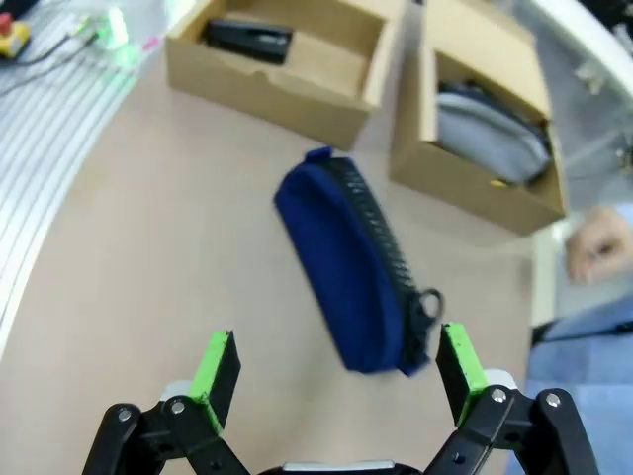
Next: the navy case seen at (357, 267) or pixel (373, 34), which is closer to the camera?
The navy case seen at (357, 267) is nearer.
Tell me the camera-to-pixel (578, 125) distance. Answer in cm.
Roughly 176.5 centimetres from the viewpoint.
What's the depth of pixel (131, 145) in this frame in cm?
The camera is 36.1 centimetres from pixel (131, 145).
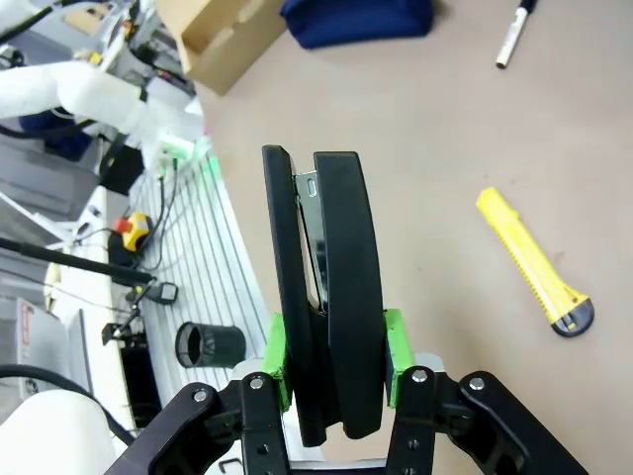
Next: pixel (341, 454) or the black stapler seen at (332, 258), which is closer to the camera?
The black stapler seen at (332, 258) is nearer.
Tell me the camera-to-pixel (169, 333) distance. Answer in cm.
Roughly 76.8 centimetres from the viewpoint.
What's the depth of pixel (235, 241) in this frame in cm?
The camera is 70.3 centimetres from pixel (235, 241).
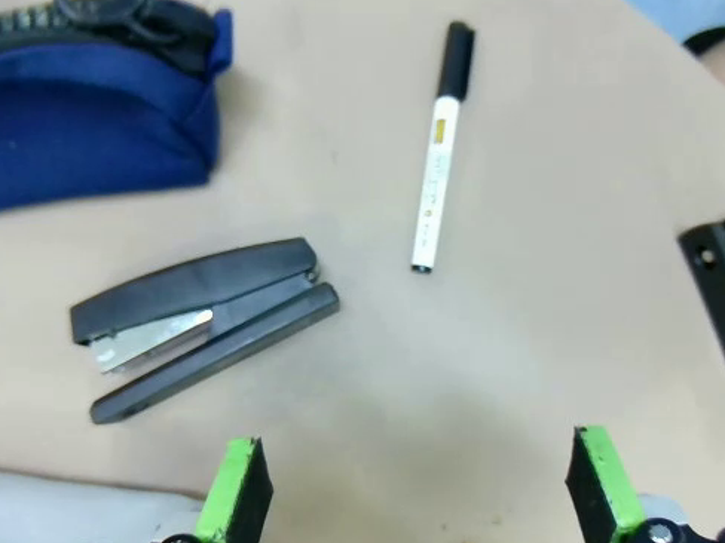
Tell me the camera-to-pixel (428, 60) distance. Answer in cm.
Roughly 27.5 centimetres from the viewpoint.
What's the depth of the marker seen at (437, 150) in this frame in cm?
The camera is 26.0 centimetres from the marker seen at (437, 150).
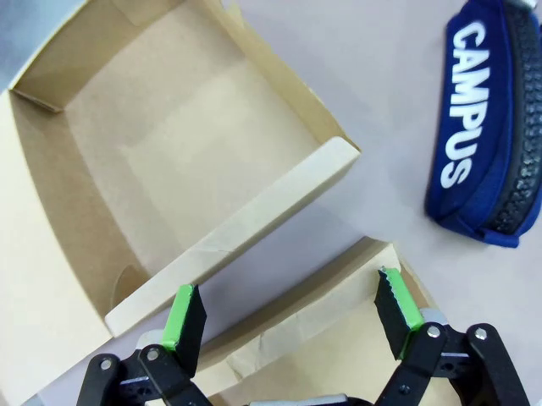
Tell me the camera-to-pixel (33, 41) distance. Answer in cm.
Roughly 29.3 centimetres from the viewpoint.
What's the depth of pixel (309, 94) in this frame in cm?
The camera is 16.6 centimetres from pixel (309, 94).
